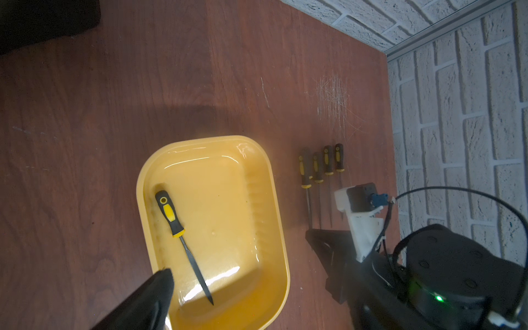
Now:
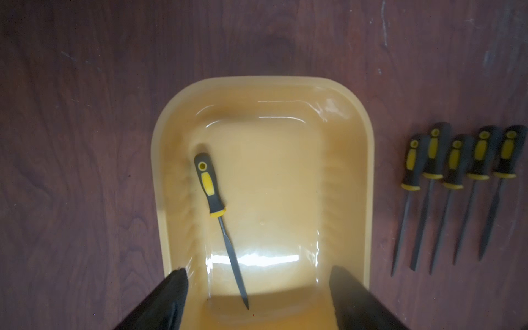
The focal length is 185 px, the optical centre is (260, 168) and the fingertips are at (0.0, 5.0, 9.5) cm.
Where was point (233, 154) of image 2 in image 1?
[184, 187]
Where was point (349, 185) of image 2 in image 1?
[264, 192]
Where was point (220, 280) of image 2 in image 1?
[187, 289]
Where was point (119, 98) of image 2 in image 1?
[78, 159]
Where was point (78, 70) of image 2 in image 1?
[33, 141]
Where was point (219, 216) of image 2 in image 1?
[180, 235]
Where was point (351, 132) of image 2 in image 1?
[259, 161]
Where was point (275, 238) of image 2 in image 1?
[224, 241]
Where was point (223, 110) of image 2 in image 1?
[173, 158]
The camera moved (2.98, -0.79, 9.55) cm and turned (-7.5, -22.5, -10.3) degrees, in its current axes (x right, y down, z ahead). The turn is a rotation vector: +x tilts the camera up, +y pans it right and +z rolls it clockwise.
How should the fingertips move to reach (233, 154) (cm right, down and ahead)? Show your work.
In image 1: (184, 187)
Lens distortion: small
Without the rotation = (184, 187) rotated by (7.5, 22.5, 10.3) degrees = (260, 155)
Parallax in x = 260 - 233 = 27 px
Pixels from centre = 260 - 260 = 0 px
Depth = (focal length × move right - pixels from centre × move ahead) / parallax = (185 × 2.98 - 0 × 9.55) / 27 = (551.3 - 0) / 27 = 551.3 / 27 = 20.4 cm
Right of the camera = (x - centre x) × depth / focal length = (233 - 260) × 20.4 / 185 = -3.0 cm
Down from the camera = (y - centre y) × depth / focal length = (154 - 168) × 20.4 / 185 = -1.5 cm
Offset = (right, down, depth) - fingertips = (-3.0, -1.5, 20.4) - (0.0, 5.0, 9.5) = (-3.0, -6.5, 10.9) cm
Would closing now pinch that exact spot? no
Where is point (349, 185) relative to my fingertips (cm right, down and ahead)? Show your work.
In image 1: (264, 192)
Lens distortion: small, but non-square pixels can throw off triangulation
Depth by eye ≈ 16.7 cm
Right of the camera = (x - centre x) × depth / focal length = (349 - 260) × 16.7 / 185 = 8.0 cm
Down from the camera = (y - centre y) × depth / focal length = (185 - 168) × 16.7 / 185 = 1.5 cm
Offset = (right, down, depth) - fingertips = (8.0, 1.5, 16.7) - (0.0, 5.0, 9.5) = (8.0, -3.5, 7.2) cm
Would closing now pinch that exact spot? no
